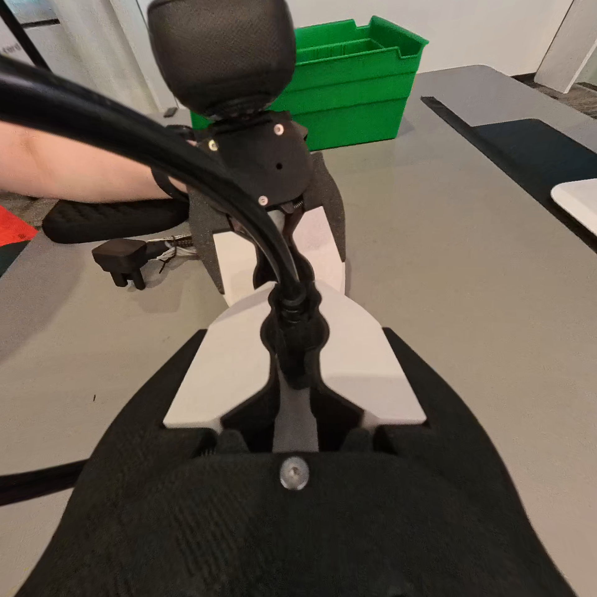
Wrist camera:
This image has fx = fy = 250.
From the lens, the plug near [295, 349] is about 151 millimeters away.
Looking through the camera, the spot at pixel [20, 558] is about 134 millimeters away.
Measured in 3D, the distance from the plug near [295, 349] to the spot at pixel [8, 557] is 190 millimeters.
From the look of it, the spot at pixel [333, 255] is 171 millimeters from the camera.
From the look of it, the spot at pixel [8, 557] is 135 millimeters from the camera.
